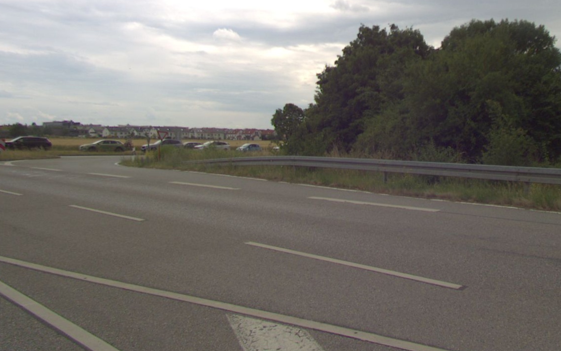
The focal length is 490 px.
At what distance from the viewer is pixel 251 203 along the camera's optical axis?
1111cm

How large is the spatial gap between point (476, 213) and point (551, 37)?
26802mm

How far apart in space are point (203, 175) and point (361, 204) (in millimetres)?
9934

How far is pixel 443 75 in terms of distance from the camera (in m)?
18.1

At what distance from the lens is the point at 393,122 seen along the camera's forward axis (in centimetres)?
1856

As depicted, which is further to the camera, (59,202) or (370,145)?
(370,145)

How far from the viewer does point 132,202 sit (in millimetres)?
11797

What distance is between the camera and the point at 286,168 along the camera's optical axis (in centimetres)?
1667

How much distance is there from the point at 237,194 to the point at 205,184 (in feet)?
10.6

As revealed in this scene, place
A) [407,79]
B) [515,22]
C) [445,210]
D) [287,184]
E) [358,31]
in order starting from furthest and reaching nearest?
[358,31], [515,22], [407,79], [287,184], [445,210]

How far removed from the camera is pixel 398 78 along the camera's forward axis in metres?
23.4

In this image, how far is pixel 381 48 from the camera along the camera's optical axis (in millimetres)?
31965

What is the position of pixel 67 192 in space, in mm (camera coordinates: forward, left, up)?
(14046, 5655, -401)

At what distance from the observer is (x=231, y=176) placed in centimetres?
1847

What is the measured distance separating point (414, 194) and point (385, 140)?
777 centimetres

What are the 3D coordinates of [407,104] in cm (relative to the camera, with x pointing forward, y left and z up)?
(2032, -540, 288)

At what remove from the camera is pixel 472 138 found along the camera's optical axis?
57.7 ft

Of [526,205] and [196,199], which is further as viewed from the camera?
[196,199]

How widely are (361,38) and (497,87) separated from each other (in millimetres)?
19081

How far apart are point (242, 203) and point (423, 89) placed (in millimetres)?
9359

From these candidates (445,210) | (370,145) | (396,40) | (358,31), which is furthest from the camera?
(358,31)

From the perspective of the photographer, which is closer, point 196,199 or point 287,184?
point 196,199

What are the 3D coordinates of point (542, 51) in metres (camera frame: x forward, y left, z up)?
(28.01, -15.93, 7.26)
